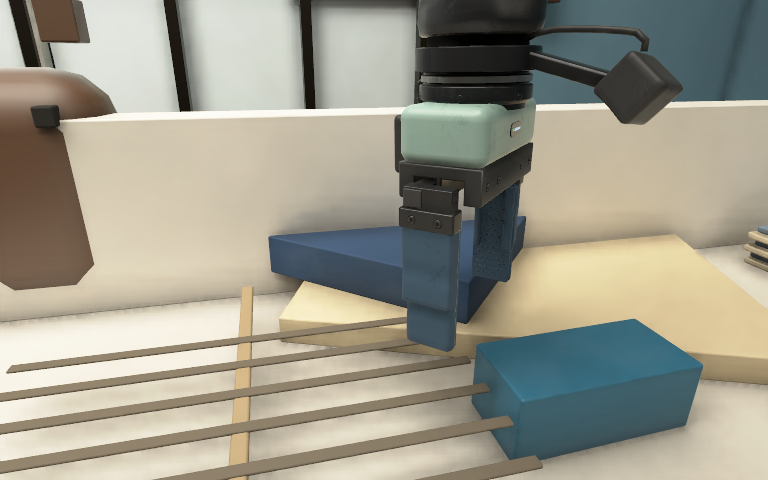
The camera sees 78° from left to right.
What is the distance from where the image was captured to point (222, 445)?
0.982ft

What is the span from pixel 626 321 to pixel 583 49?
1238 mm

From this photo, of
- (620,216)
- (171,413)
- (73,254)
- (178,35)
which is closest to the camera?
(171,413)

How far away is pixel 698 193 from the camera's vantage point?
1.891ft

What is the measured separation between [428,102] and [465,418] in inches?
8.26

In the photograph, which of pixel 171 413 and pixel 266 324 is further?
pixel 266 324

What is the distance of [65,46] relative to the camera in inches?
39.70

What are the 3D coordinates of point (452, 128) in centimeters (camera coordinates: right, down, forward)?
(3.4, -5.6, 23.5)

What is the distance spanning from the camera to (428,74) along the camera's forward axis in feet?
0.850

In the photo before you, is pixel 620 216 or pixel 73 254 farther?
pixel 620 216

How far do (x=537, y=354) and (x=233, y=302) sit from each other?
11.83 inches

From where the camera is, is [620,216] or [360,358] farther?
[620,216]

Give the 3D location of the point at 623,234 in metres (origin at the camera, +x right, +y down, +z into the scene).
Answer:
(0.290, -0.007, 0.571)

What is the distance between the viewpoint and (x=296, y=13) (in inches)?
42.96

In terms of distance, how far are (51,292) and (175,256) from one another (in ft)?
0.372

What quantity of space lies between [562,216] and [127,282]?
462 millimetres

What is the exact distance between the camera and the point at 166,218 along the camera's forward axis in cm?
43.7

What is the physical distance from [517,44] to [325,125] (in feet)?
0.768

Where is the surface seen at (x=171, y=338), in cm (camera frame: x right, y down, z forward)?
(-18.5, 8.6, 41.2)

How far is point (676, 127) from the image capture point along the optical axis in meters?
0.535

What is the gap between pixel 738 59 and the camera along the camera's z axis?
146.6 centimetres

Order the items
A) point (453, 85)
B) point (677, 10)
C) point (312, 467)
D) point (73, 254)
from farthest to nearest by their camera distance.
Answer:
point (677, 10) > point (73, 254) > point (312, 467) > point (453, 85)

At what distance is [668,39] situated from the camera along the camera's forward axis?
1.405 m
